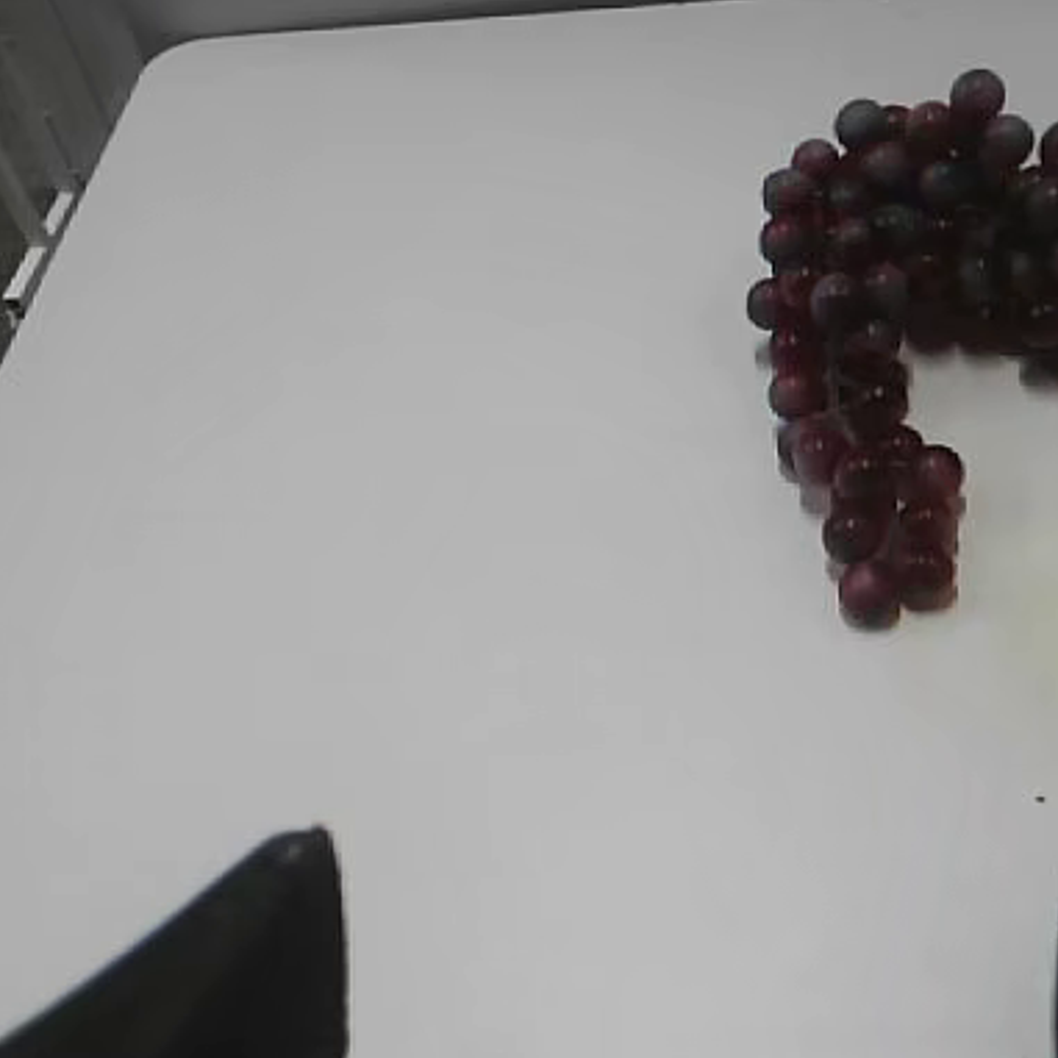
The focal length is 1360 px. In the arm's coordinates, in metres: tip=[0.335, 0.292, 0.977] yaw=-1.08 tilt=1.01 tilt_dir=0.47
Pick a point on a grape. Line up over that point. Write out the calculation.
Grape: pixel (931, 287)
Going straight down, the gripper lands: below the image
Gap right in the image ≈ 0.091 m
Gap up in the image ≈ 0.319 m
Image right, in the arm's axes = (cos(yaw), sin(yaw)) = (cos(-1.08), sin(-1.08)) = (0.471, -0.882)
Image up, in the arm's axes = (-sin(yaw), cos(yaw)) = (0.882, 0.471)
Move = gap right × image right + gap up × image up = 0.091 × (0.471, -0.882) + 0.319 × (0.882, 0.471) = (0.324, 0.070) m
Target = tip + move = (0.335, 0.292) + (0.324, 0.070) = (0.659, 0.362) m
Distance to move = √(0.324² + 0.070²) = 0.331 m
Lined up to begin with (within 0.02 m)? 0.331 ≥ 0.02, so no
